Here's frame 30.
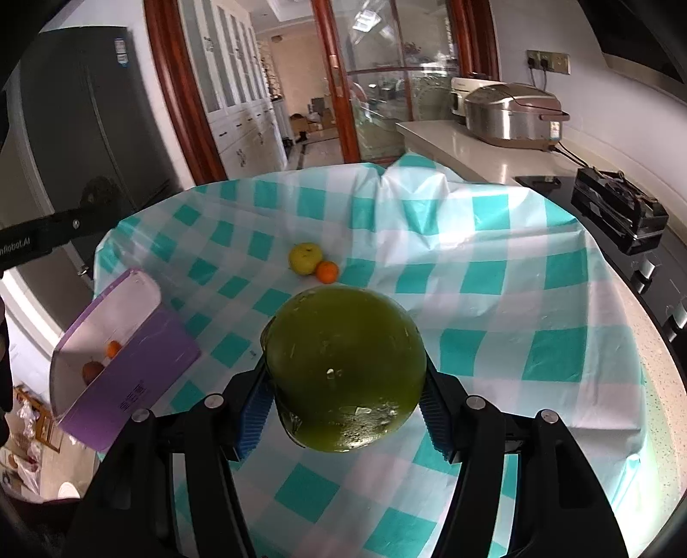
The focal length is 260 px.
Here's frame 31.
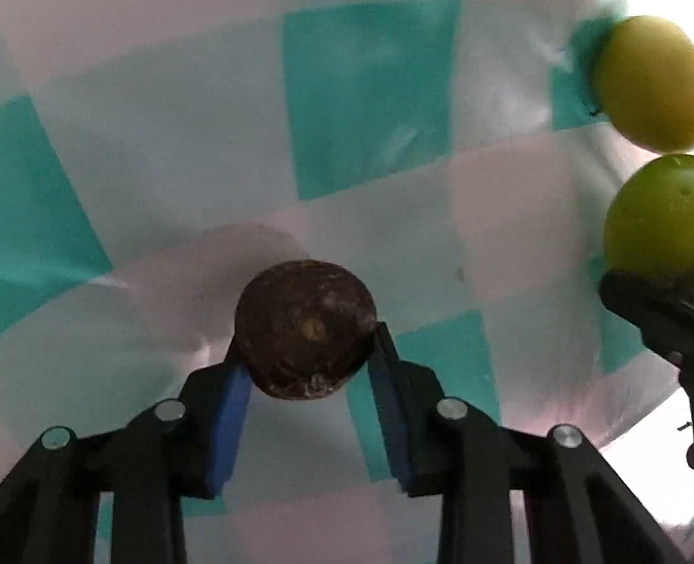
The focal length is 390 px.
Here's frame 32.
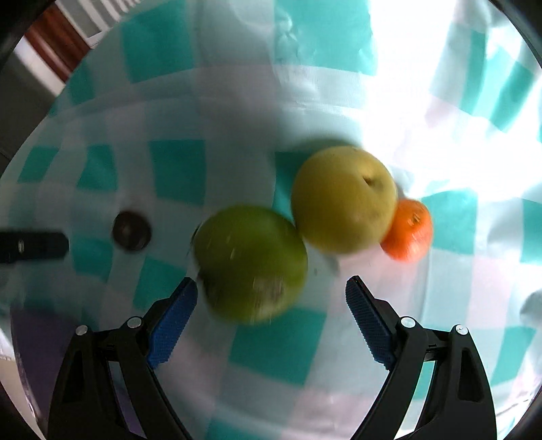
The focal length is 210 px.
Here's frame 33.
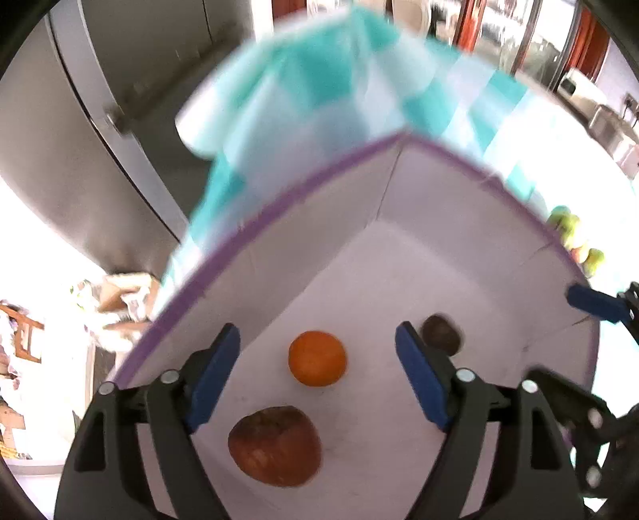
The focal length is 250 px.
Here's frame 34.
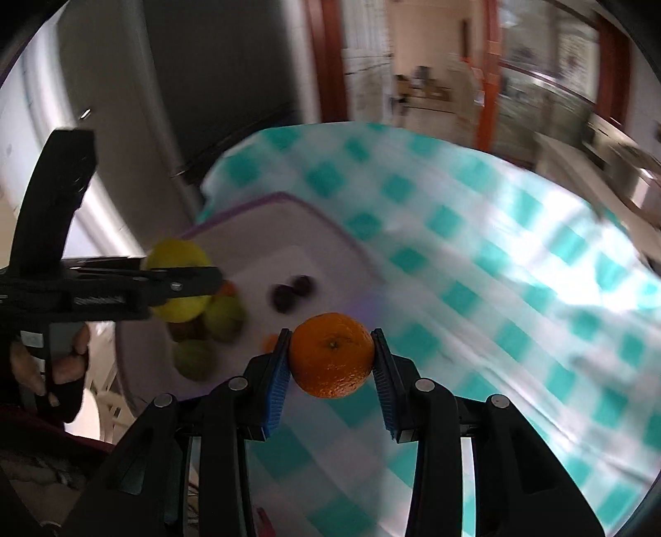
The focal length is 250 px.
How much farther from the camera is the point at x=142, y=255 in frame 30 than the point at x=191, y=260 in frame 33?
31.4 cm
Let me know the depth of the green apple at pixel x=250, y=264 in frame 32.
9.5 cm
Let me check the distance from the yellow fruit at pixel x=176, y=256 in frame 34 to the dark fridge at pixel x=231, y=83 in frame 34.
73.0 cm
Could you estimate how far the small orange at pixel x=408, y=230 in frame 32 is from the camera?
10.3 cm
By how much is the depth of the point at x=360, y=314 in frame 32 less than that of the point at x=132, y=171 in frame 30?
64.9 cm
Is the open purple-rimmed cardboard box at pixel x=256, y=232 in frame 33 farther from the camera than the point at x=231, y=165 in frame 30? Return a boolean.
False
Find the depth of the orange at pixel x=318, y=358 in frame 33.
16.3 cm
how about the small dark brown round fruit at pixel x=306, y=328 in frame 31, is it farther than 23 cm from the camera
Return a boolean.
False
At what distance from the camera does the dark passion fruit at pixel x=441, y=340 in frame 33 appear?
17.9 cm
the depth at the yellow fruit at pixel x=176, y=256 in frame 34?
16.0 cm
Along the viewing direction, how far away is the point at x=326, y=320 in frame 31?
10.9 cm
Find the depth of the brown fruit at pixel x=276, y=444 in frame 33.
11.9 cm
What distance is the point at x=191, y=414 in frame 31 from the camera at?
7.8 cm
